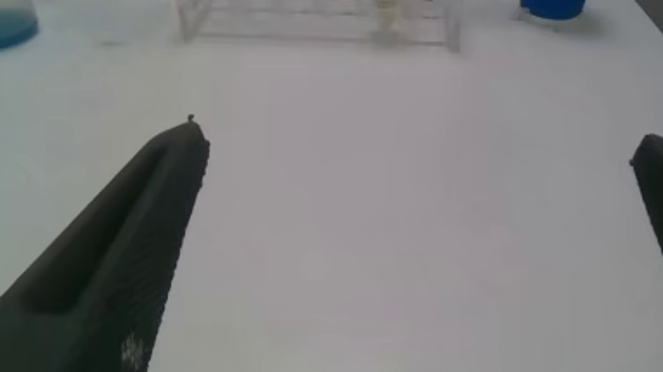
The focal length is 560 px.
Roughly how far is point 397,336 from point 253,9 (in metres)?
0.350

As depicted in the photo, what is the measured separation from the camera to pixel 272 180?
35.1 cm

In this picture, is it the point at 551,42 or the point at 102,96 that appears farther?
the point at 551,42

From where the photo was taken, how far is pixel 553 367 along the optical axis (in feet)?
0.817

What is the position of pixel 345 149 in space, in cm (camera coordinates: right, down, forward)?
(1.0, -2.4, 37.4)

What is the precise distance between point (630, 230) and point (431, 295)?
0.128 metres

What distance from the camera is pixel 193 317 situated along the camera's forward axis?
0.277 metres

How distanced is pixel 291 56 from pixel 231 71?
2.05 inches

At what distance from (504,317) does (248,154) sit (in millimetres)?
190

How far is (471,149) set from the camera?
0.371 metres

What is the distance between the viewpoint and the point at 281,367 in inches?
10.03

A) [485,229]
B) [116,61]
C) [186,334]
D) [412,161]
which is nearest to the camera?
[186,334]

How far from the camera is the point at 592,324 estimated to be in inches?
10.47

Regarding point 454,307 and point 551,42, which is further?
point 551,42

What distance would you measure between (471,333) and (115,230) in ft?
0.683

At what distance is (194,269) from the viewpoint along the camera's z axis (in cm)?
29.9

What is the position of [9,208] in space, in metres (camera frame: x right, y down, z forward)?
(-0.184, 0.013, 0.336)

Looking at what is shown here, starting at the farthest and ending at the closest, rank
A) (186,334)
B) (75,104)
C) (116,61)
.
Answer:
(116,61) → (75,104) → (186,334)

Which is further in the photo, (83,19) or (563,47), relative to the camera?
(83,19)

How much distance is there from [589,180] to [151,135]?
0.289 meters

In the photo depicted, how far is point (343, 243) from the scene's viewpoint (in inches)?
12.21

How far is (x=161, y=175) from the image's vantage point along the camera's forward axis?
0.103 metres

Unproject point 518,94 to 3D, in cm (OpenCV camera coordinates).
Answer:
(14.4, -7.0, 42.1)
